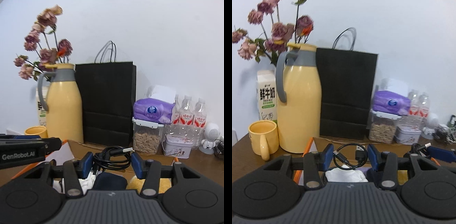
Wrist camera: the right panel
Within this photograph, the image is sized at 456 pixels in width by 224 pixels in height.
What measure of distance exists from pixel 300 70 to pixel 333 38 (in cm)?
28.5

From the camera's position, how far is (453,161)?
0.121 m

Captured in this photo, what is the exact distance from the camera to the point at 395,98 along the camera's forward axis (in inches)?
16.83

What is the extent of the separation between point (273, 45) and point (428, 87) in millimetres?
682

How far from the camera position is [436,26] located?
43.2 cm

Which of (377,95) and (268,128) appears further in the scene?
(377,95)

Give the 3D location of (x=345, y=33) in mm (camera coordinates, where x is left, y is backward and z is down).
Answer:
(-1, -483, -340)

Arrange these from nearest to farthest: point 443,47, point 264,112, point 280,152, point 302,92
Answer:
1. point 302,92
2. point 280,152
3. point 264,112
4. point 443,47

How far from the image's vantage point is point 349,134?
1.614 feet

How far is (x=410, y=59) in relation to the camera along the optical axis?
50.5cm

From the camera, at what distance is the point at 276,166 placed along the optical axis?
3.17 inches

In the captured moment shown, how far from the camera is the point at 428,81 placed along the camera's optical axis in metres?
0.533

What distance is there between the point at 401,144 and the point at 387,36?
17.87 inches

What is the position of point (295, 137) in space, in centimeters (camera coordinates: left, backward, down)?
(14.0, -34.5, 7.3)

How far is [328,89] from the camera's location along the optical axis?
459 mm

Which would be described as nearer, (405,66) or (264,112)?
(264,112)

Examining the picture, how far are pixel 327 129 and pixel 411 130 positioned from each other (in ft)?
1.133

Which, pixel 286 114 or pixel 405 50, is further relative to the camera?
pixel 405 50

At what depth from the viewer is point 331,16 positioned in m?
0.457

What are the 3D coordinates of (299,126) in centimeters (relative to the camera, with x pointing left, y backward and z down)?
(12.3, -34.1, 4.1)

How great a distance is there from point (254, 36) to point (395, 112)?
0.784m

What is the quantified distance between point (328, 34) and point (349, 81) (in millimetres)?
251

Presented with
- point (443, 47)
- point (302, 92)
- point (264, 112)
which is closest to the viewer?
point (302, 92)
